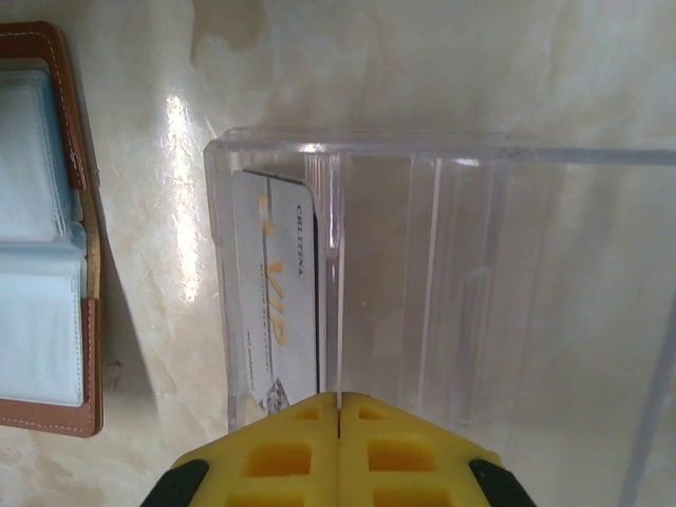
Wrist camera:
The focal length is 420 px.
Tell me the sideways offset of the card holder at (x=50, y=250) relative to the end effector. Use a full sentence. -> I need to move sideways to line up with the card holder at (x=50, y=250), and the move is 4.5 inches left.
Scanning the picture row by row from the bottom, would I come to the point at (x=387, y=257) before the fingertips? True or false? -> False.
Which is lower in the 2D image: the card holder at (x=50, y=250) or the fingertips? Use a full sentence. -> The fingertips are lower in the 2D image.
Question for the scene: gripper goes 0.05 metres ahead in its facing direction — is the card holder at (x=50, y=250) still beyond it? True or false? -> True
